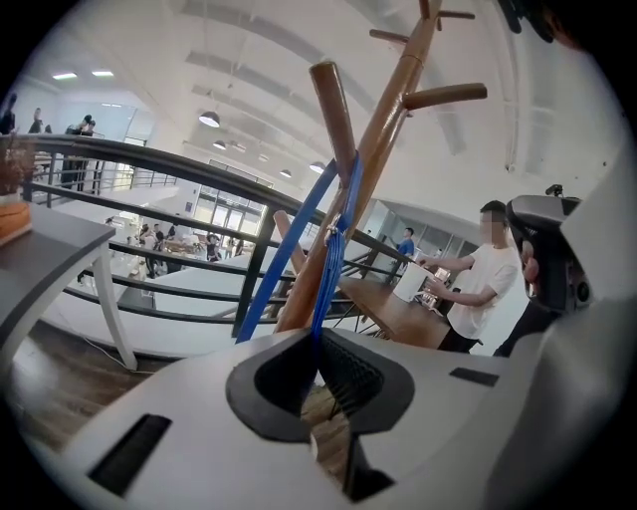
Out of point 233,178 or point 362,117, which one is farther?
point 362,117

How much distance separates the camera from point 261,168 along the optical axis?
5789 millimetres

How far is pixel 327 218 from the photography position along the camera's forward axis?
128mm

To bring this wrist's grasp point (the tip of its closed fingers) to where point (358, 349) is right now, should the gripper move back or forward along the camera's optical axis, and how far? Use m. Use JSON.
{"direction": "back", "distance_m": 0.034}

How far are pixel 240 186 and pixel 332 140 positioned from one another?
0.551 meters

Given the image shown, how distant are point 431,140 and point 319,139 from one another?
11.070 feet

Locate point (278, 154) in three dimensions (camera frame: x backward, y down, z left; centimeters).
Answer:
(-559.2, -421.7, 156.9)

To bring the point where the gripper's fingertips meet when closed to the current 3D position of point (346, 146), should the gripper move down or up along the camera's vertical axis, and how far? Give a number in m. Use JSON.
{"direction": "up", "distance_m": 0.139}

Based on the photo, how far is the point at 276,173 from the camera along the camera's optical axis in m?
6.162

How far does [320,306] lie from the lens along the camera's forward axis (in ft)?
0.336

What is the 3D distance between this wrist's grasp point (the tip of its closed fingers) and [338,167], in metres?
0.126

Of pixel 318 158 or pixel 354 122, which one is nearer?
pixel 354 122

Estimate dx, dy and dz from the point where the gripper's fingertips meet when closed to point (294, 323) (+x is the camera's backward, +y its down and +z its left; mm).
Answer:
(-28, 13, 29)

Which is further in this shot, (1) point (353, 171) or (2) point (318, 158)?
(2) point (318, 158)

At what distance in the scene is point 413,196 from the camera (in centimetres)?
308.6

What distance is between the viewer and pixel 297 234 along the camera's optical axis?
115 mm

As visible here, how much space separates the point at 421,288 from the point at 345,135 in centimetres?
118.9

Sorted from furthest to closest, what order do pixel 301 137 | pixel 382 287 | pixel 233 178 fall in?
pixel 301 137
pixel 382 287
pixel 233 178

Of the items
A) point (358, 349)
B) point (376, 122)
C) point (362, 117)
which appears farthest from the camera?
point (362, 117)

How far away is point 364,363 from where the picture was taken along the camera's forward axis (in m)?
0.064

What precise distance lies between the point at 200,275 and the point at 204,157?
19.911 ft

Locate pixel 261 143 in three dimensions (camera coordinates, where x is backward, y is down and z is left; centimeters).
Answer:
(-501.7, -441.2, 215.2)

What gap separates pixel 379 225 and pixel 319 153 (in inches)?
134.60

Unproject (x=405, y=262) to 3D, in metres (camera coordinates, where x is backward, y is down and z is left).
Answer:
(-1.565, 0.092, -1.029)

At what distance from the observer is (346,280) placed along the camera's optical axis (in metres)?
0.861

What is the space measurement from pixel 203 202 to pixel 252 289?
7.127 metres

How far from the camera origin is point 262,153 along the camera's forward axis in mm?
5347
